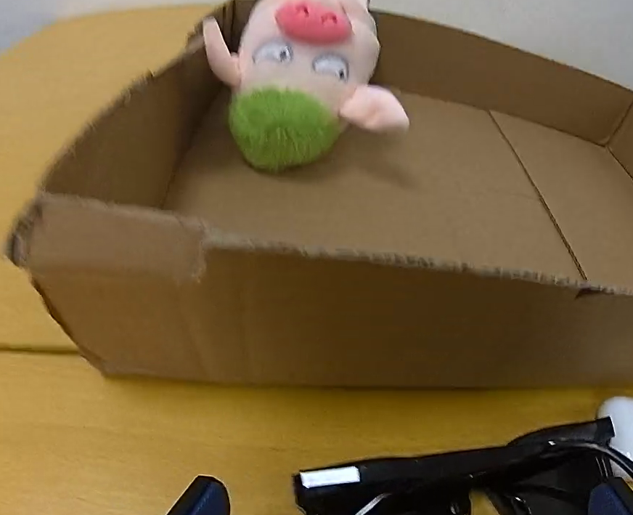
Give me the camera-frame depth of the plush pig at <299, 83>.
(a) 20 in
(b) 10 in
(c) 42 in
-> (b) 10 in
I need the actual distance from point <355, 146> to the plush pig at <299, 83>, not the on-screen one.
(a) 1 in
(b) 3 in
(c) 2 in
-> (b) 3 in
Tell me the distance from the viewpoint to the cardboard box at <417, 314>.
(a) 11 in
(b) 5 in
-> (b) 5 in
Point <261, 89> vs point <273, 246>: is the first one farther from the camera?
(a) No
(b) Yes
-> (b) Yes
